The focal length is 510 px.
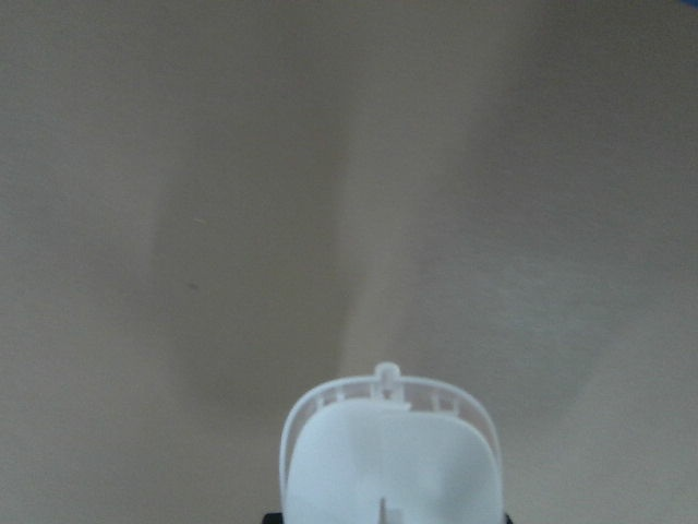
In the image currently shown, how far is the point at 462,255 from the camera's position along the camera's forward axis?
18.2cm

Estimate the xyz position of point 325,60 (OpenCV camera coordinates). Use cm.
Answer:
(-0.7, -5.9, 14.7)

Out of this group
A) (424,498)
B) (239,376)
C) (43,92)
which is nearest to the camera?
(43,92)

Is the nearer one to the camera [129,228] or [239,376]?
[129,228]

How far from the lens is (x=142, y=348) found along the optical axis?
0.187 m

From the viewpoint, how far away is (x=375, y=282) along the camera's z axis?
0.603ft

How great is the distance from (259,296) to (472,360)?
0.295ft

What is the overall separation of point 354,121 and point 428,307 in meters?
0.075

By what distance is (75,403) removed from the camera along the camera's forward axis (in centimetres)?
19.6

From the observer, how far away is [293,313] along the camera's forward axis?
187mm

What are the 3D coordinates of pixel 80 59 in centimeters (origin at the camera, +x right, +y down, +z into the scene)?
(-7.4, -5.6, 13.9)

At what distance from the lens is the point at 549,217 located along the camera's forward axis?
176 millimetres

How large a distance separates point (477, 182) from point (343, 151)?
4.6cm

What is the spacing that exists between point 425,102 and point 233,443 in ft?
0.516

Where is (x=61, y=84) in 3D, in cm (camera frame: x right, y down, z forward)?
(-8.1, -5.0, 14.2)

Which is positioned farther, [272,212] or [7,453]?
[7,453]

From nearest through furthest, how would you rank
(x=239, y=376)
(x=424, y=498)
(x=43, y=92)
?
(x=43, y=92) < (x=424, y=498) < (x=239, y=376)

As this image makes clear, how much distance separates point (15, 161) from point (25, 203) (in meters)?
0.014

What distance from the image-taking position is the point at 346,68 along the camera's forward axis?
14.8 centimetres

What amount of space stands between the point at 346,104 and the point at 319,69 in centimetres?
1.3

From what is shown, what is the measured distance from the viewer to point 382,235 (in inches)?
6.90

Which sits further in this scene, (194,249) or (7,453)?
(7,453)

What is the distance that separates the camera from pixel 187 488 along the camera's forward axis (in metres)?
0.224
